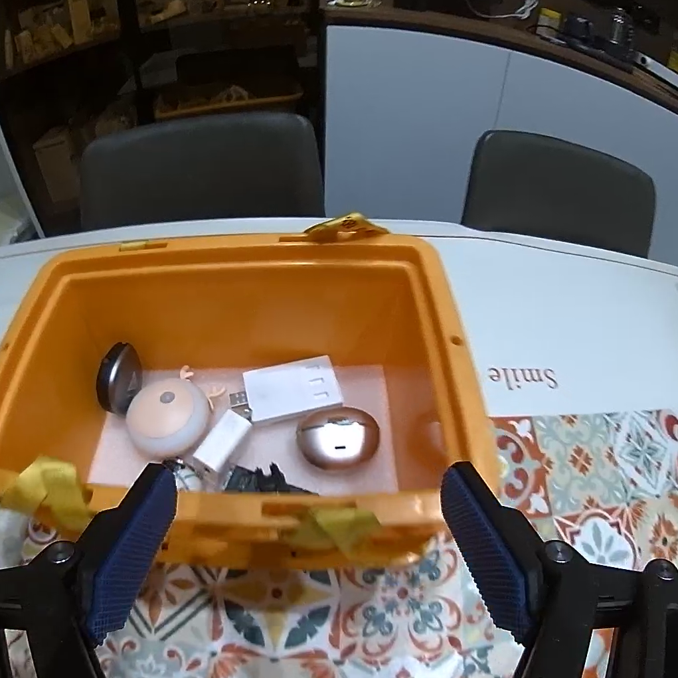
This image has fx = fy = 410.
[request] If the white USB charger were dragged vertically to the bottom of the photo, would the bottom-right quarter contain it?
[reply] No
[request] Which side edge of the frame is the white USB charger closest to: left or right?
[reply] Left
